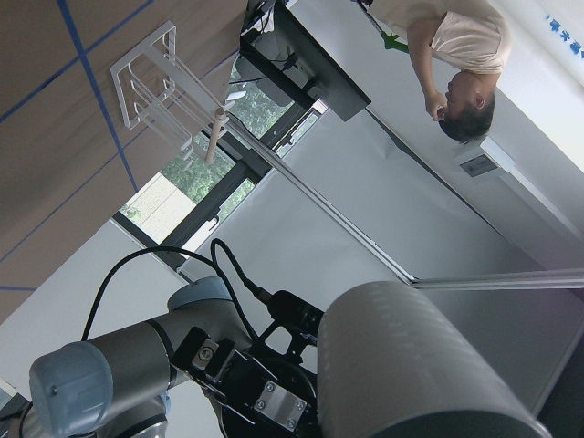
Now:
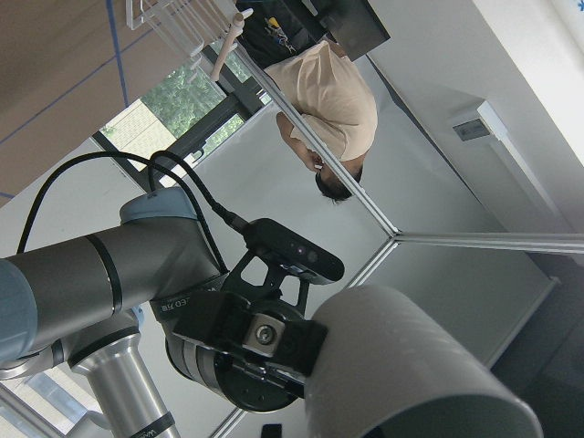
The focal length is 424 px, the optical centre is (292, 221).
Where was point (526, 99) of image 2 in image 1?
[526, 130]
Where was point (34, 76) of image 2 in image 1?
[43, 184]
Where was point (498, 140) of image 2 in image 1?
[507, 172]
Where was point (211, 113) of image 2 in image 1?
[225, 178]
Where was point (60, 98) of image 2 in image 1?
[71, 197]
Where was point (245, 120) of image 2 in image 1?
[255, 184]
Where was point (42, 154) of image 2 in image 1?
[59, 248]
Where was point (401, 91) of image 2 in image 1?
[404, 137]
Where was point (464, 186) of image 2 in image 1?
[481, 220]
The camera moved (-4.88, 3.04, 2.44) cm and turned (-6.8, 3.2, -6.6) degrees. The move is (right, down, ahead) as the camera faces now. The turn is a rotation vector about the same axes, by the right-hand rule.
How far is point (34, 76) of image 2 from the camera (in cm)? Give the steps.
In image 1: (43, 184)
Lens distortion: small
Without the rotation = (43, 184) rotated by (6.8, -3.2, 6.6) degrees = (13, 99)
Shift in y = 99 - 76 = 23 px
Pixels from centre = 99 - 221 = -122 px
Depth = (focal length × move down - pixels from centre × move ahead) / shift = (424 × 3.04 - (-122) × 2.44) / 23 = (1288.96 - (-297.68)) / 23 = 1586.64 / 23 = 69.0 cm
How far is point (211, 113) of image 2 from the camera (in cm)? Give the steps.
In image 1: (225, 178)
Lens distortion: small
Without the rotation = (225, 178) rotated by (6.8, -3.2, 6.6) degrees = (207, 117)
Shift in x = 207 - 211 = -4 px, too small to triangulate
Depth by eye ≈ 268.5 cm
